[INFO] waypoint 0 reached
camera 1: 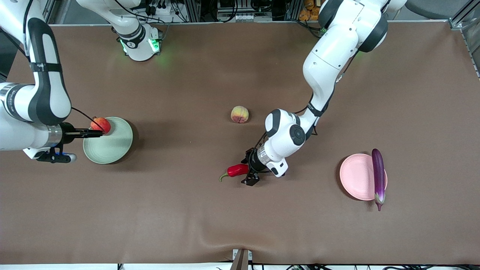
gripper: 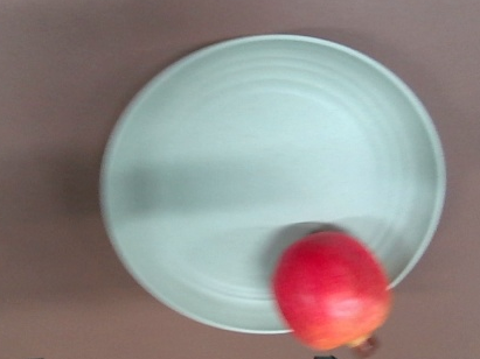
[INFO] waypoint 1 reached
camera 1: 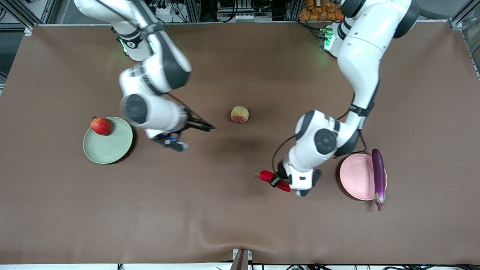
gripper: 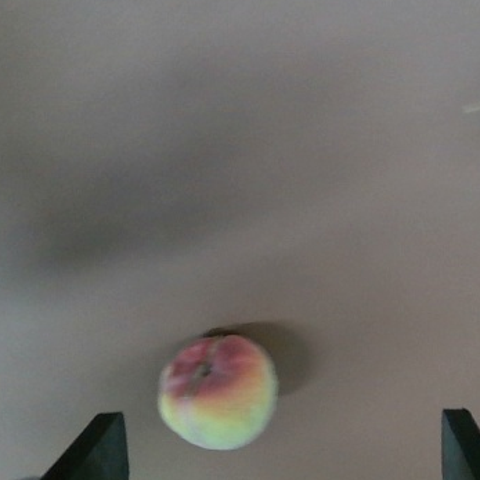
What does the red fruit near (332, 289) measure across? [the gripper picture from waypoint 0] Width-wise, the red fruit near (332, 289) comes in at 3.1 inches.
